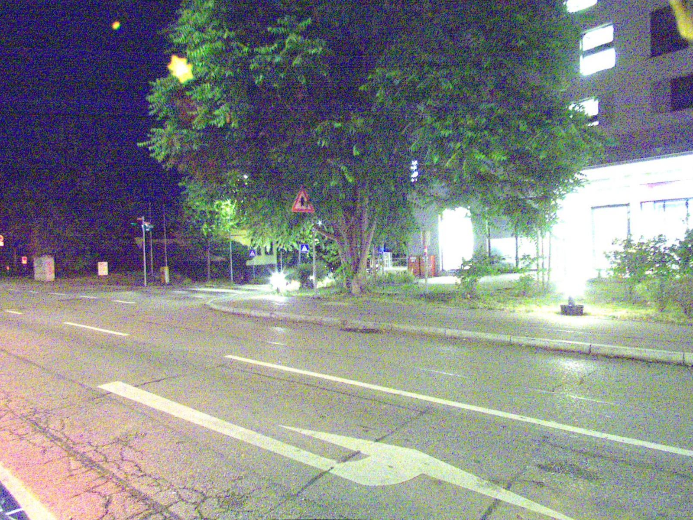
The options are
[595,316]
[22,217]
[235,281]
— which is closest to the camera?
[595,316]

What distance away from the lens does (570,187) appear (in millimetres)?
11752

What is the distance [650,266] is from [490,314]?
429 centimetres

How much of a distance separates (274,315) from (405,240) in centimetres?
731

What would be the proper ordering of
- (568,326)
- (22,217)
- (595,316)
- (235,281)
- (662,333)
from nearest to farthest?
(662,333)
(568,326)
(595,316)
(22,217)
(235,281)

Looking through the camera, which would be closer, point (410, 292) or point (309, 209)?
point (309, 209)

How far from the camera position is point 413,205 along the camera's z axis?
418 inches

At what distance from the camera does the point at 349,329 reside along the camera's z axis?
8735 mm

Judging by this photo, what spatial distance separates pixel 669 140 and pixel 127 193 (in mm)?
33455

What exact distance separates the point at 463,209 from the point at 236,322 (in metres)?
7.57

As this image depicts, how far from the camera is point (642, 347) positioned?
20.5ft

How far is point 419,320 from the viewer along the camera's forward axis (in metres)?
8.81

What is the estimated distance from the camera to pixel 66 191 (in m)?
30.5

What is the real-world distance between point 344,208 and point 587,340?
8034 mm

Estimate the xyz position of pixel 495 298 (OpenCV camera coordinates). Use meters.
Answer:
(3.80, 0.96, 11.31)

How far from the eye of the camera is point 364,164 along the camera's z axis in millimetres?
9731

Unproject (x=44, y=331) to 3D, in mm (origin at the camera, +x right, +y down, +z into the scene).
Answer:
(-6277, 1440, 8640)

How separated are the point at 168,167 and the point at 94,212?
21.8m

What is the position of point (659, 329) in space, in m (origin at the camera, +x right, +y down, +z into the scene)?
(4.99, 1.08, 7.21)

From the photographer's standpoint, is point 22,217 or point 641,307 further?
point 22,217

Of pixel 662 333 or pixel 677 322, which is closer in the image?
pixel 662 333

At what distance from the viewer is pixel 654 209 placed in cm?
1800

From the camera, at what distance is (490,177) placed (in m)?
12.3
